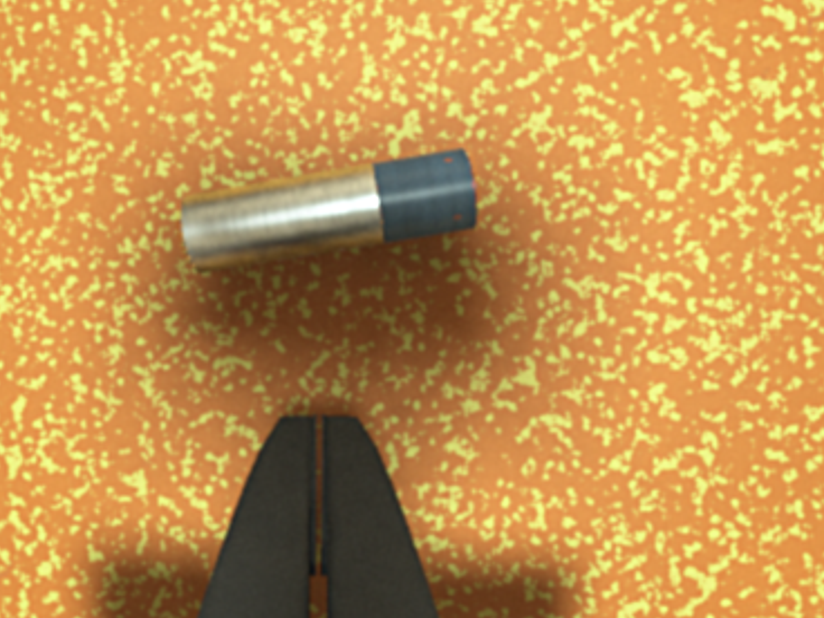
The forward offset of the battery from the gripper's fingertips along the gripper's pointing direction is 2.0 centimeters.
The lateral offset of the battery from the gripper fingertips is 0.2 centimeters to the right.
The point at column 155, row 43 sits 12.6 centimeters from the camera.
With respect to the gripper tips, the lateral displacement of the point at column 155, row 43 is 3.1 centimeters to the left.
